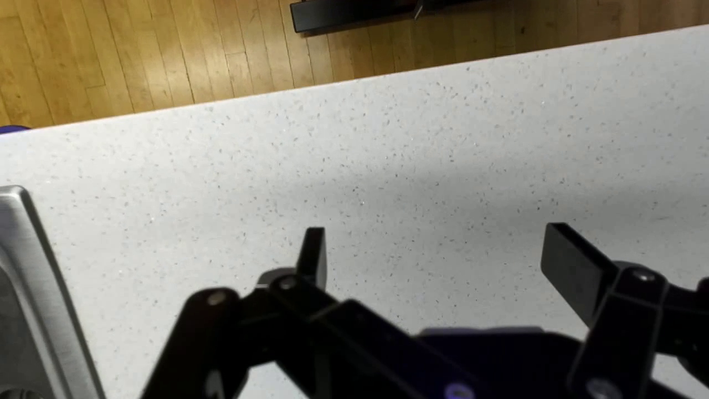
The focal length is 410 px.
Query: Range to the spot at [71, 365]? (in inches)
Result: Estimated at 14.7 in.
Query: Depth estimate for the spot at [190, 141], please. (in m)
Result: It's about 0.330 m away.
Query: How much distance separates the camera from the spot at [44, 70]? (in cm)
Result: 114.6 cm or so.
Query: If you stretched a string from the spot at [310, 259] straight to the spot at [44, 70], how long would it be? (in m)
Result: Estimated: 1.390 m.
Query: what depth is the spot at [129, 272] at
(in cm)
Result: Roughly 35.4 cm.
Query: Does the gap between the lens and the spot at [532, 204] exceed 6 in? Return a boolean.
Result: true
